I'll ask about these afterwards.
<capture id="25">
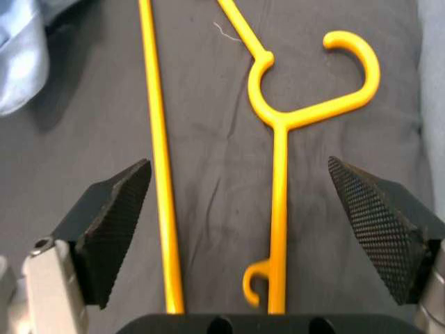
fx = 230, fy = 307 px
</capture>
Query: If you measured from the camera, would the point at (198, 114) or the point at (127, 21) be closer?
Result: The point at (198, 114)
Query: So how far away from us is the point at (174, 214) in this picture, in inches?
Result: 6.5 inches
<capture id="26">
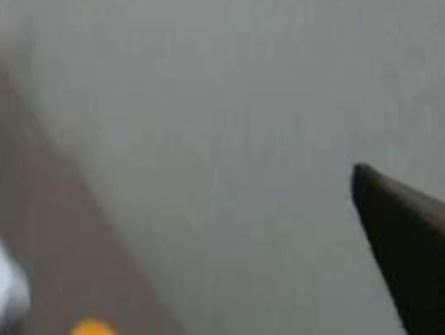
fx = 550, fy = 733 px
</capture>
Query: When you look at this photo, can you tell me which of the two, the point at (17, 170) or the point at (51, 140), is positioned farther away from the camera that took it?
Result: The point at (51, 140)
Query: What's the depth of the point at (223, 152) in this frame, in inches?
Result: 18.7 inches
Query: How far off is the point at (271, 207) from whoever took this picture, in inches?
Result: 18.4 inches
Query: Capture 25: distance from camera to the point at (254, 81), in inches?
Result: 7.5 inches
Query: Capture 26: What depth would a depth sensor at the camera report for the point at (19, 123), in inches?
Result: 19.2 inches
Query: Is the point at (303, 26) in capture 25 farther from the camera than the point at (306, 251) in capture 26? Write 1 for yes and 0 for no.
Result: 0
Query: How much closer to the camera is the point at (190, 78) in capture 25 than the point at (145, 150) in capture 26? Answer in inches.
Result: 12.0 inches
